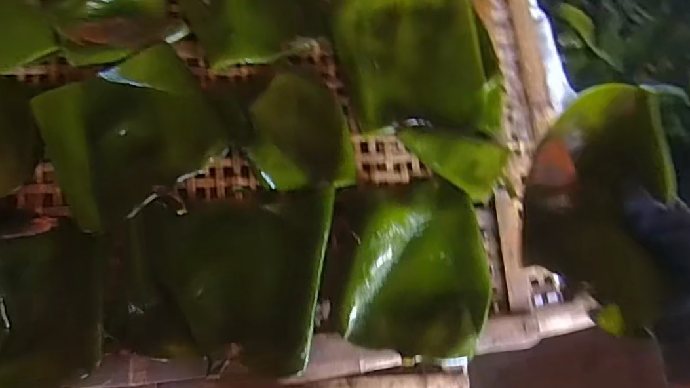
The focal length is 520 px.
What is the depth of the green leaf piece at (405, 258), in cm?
58.6
